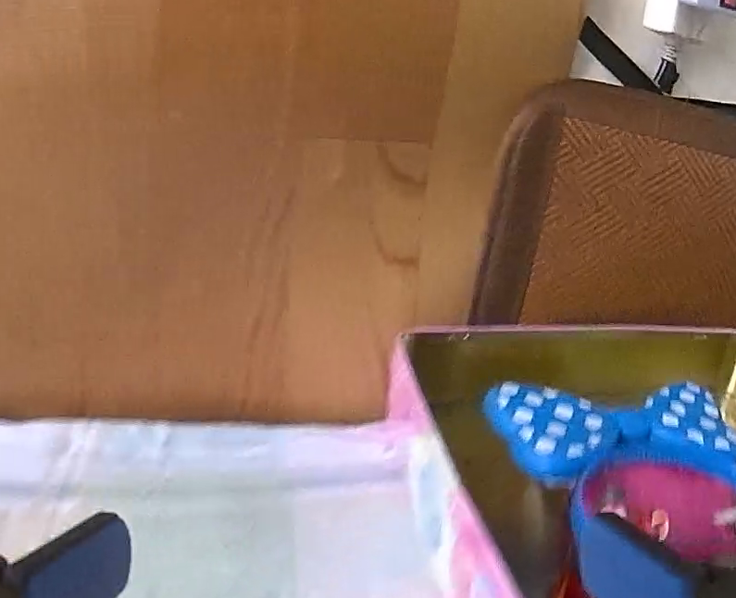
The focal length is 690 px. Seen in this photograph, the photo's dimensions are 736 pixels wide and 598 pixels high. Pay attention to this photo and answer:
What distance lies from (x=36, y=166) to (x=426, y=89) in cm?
24.7

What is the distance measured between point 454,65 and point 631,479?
10.62 inches

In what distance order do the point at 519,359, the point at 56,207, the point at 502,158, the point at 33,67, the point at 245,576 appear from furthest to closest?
the point at 519,359 → the point at 502,158 → the point at 56,207 → the point at 33,67 → the point at 245,576

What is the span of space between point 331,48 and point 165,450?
27.4 cm

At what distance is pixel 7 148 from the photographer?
381 millimetres

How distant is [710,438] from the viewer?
0.358 m

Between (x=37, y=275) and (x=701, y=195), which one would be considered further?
(x=701, y=195)

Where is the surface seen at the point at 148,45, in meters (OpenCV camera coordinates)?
(-0.127, -0.151, 0.377)

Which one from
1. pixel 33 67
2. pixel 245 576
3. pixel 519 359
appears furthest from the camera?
pixel 519 359

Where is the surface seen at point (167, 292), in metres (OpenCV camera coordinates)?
(-0.132, -0.005, 0.447)

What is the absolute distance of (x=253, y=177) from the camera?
42.8 cm

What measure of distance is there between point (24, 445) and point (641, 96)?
488 millimetres

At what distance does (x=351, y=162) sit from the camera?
439 mm

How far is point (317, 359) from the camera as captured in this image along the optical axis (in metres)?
0.489

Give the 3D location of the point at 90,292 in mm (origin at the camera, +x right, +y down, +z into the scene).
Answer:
(-182, -6, 433)

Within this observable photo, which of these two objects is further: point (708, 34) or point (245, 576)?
point (708, 34)

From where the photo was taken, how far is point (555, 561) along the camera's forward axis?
361mm

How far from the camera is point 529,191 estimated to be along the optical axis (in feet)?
1.488

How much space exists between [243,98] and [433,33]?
0.405 feet

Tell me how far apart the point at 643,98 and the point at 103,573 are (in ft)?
1.511

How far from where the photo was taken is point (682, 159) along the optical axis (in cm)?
46.2

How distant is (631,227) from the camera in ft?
1.558

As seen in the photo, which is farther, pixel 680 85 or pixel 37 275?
pixel 680 85
